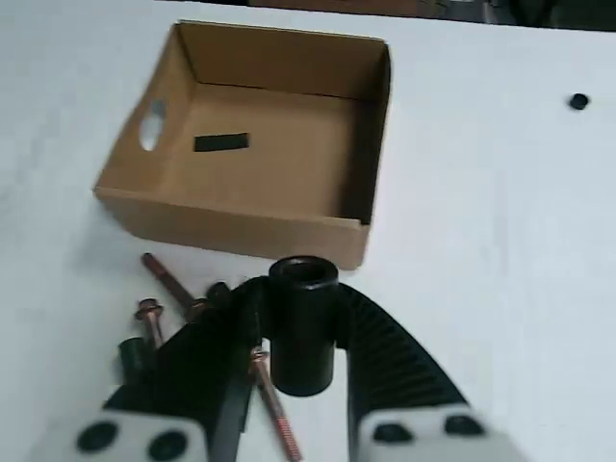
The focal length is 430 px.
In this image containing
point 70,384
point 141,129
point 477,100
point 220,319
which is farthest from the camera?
point 477,100

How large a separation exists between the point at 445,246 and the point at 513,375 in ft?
0.326

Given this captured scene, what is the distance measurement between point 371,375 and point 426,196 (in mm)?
277

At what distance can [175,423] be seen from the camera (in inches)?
3.02

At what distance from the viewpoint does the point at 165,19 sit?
47.7cm

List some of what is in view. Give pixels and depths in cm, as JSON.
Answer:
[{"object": "black sleeve", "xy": [303, 357], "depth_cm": 13.3}]

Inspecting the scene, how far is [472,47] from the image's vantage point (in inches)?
17.24

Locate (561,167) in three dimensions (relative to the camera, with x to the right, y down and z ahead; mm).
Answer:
(204, -53, 362)

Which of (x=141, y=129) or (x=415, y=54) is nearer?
(x=141, y=129)

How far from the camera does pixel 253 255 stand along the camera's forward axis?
0.332 m

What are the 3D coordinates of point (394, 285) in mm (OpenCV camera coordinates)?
(57, 40, 317)

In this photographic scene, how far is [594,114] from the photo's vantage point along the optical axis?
390 mm

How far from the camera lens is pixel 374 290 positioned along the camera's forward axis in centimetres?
31.5

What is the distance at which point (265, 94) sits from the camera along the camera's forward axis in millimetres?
415

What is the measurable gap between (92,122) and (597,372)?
0.454 metres

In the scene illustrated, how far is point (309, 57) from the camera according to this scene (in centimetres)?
38.1

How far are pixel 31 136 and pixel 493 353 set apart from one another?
1.421 feet

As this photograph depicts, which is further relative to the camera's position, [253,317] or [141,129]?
[141,129]
